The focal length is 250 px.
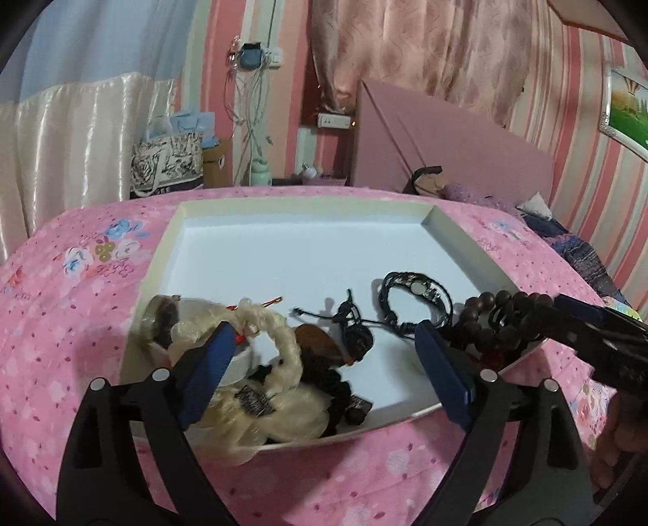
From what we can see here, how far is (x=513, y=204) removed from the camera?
1.411 m

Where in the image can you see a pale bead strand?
(280, 344)

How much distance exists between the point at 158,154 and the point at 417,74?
1.171 meters

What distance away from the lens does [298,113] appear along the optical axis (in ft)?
3.189

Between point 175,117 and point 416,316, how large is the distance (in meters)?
1.076

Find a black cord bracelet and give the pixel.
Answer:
[417, 300]

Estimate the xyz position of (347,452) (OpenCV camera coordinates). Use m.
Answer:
(0.014, 0.110, 0.108)

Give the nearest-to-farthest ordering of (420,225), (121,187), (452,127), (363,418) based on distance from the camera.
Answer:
(363,418)
(420,225)
(121,187)
(452,127)

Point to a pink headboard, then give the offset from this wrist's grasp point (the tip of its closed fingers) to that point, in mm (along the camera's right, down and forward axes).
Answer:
[446, 154], offset (640, -573, 988)

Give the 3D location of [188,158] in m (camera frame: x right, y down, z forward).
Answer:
(-0.392, -0.287, 0.610)

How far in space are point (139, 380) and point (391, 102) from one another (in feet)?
3.980

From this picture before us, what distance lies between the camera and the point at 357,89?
91.0 centimetres

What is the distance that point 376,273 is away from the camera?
24.0cm

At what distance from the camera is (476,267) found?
25.5cm

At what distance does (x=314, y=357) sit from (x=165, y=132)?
86.3cm

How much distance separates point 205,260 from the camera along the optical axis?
22.1 cm

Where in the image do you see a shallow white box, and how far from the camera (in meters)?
[284, 243], 0.259 meters

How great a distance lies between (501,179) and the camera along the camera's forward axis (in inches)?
50.74

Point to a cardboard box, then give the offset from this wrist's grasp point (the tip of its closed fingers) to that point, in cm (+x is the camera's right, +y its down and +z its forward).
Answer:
[214,170], offset (-38.6, -34.5, 66.3)

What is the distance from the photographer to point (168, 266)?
0.195m

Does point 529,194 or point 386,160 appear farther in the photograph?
point 529,194

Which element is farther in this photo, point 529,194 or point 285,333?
point 529,194
